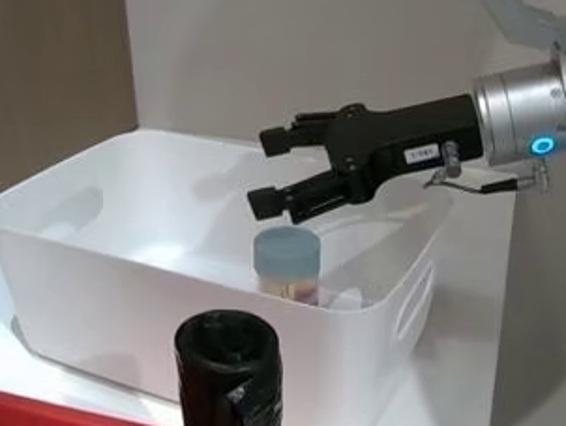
What is the distance between the camera and the point at (x=293, y=400)? Measure in centimeters. Return JSON.
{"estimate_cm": 45.9}
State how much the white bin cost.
Can't tell from the photo.
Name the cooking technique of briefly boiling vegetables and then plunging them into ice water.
Blanching.
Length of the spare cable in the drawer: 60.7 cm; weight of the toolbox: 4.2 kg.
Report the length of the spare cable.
The spare cable is 60.7 cm long.
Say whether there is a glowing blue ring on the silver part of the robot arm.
Yes, a blue ring is glowing on the silver part of the arm.
Which of the point at (x=529, y=319) or the point at (x=117, y=278) is the shorter distance from the camera? Return JSON.
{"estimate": "point at (x=117, y=278)"}
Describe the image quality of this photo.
The photo is somewhat soft and grainy, with fairly dim lighting.
Which is nearer to us in this shot, the point at (x=450, y=314) or the white box @ (x=100, y=293)? Return JSON.
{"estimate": "white box @ (x=100, y=293)"}
